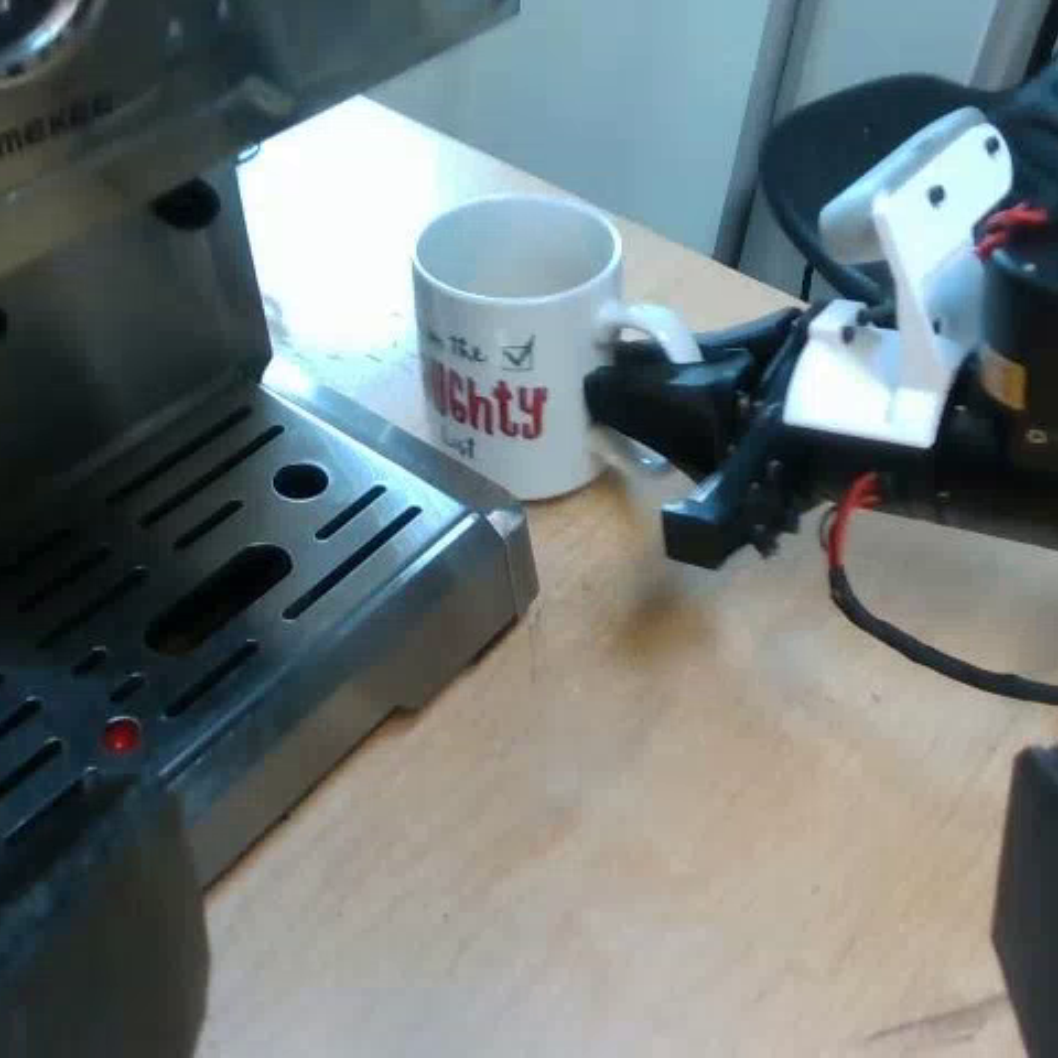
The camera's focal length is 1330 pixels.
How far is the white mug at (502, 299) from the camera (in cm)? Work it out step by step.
Real size ≈ 10.7 cm
Endpoints: (443, 216), (607, 446)
Size in the image = √((607 − 443)² + (446 − 216)²) = 282 px
Depth = focal length × real size / size in the image = 1330 × 10.7 / 282 = 50.5 cm
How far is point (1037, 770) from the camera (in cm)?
11.1
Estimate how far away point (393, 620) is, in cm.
42.7
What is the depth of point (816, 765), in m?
0.470
